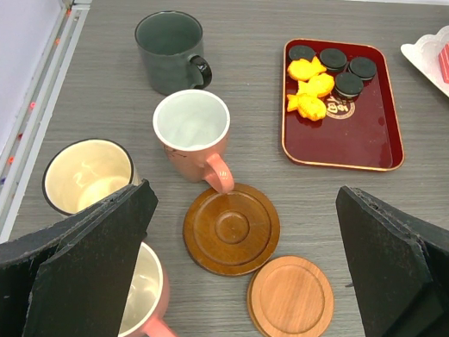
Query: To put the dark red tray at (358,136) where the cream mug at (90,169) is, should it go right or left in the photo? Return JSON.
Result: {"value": "left"}
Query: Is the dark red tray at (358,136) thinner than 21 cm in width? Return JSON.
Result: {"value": true}
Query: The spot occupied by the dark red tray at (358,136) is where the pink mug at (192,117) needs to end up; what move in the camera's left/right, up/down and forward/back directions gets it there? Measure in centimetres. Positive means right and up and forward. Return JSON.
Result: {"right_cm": 22.5, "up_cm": -1.9, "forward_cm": 7.9}
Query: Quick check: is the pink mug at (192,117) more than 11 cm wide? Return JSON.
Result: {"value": false}
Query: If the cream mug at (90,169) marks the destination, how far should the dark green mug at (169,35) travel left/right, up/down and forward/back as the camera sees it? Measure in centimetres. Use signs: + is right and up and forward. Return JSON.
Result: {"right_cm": -6.2, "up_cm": -18.9, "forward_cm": -11.1}
